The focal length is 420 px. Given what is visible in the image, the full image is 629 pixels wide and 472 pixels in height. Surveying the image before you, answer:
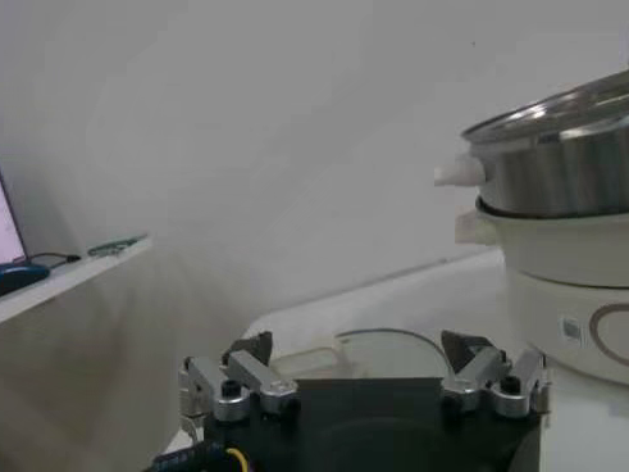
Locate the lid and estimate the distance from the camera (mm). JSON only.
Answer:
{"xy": [370, 341], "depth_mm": 540}

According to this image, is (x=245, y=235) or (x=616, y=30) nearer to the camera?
(x=616, y=30)

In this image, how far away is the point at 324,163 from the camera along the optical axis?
2.386 ft

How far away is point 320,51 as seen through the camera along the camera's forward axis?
2.241 ft

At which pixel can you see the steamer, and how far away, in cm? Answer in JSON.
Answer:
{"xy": [614, 141], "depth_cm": 25.5}

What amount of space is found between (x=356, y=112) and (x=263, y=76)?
0.549 feet

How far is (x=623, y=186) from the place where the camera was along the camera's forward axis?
0.854 feet

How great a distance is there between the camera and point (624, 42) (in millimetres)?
597

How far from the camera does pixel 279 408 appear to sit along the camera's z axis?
0.489 feet

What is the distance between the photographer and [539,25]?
2.010ft

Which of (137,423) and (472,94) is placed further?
(137,423)

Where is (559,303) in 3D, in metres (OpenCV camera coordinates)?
(0.198, 0.054, 0.331)

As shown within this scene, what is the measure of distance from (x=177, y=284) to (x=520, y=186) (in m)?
0.686

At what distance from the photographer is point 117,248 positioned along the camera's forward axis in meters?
0.626

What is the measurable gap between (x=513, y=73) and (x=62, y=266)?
30.23 inches

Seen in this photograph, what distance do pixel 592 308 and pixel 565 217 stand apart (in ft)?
0.240

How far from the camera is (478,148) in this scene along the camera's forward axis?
1.187 feet

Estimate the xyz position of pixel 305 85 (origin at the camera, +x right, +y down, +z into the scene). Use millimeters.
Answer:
(-14, -248, 701)

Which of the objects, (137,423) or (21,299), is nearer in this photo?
(21,299)
